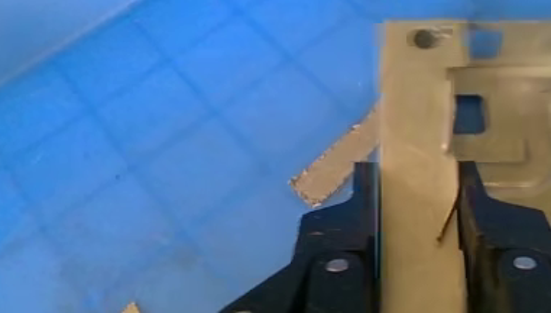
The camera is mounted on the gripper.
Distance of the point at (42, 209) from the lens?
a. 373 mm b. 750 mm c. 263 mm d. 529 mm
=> c
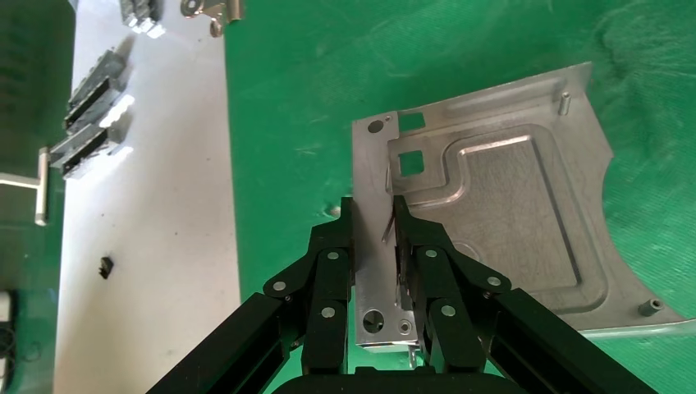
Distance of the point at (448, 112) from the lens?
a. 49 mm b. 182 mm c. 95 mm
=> b
